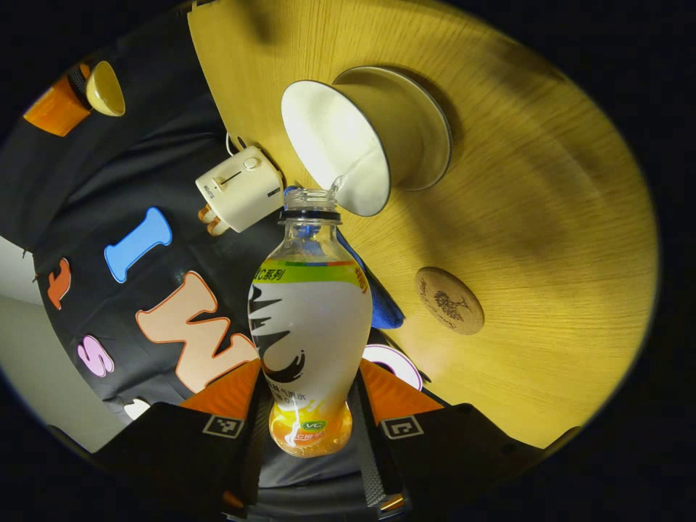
Looking at this photo, what's the depth of pixel 247,135 (cm)? Round it. Digits only.
44
Is it pixel 314,276 or pixel 124,220 that's farther from the camera?
pixel 124,220
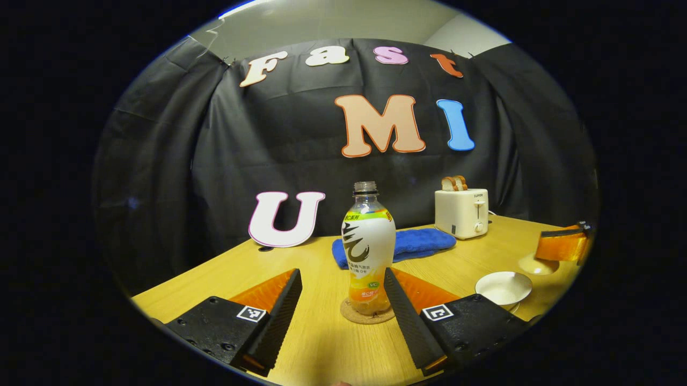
Looking at this photo, what's the depth of pixel 308,89 (cm)? Round it. Digits only.
69
Is it pixel 202,216 or pixel 384,233 that's farther from the camera?
pixel 202,216
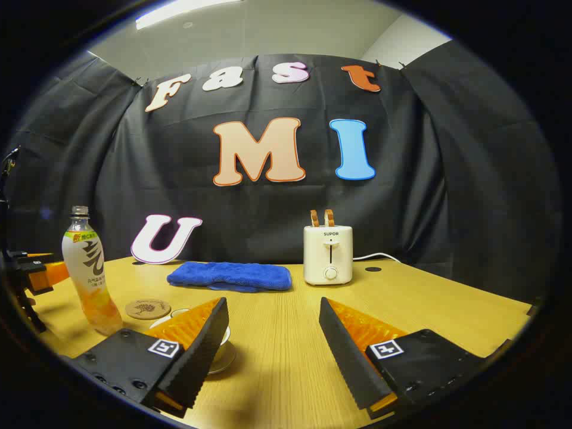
Looking at this photo, what's the depth of the cream toaster at 329,255 (cm)? Round it. Digits only.
44
Is it pixel 385,261 or the round brown coaster at 147,309 that's farther from the camera?
pixel 385,261
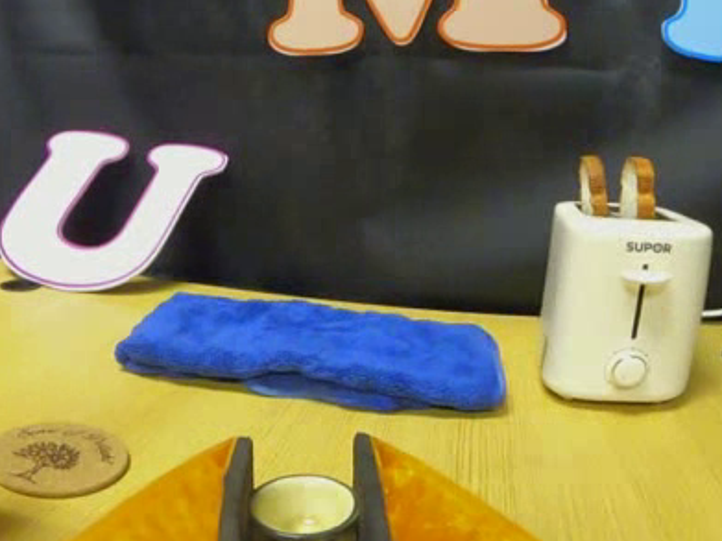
Looking at this photo, what's the depth of pixel 312,56 (cm)? Round it. Digits only.
72
Is it pixel 266,538 or pixel 445,80 that's farther from the camera?
pixel 445,80
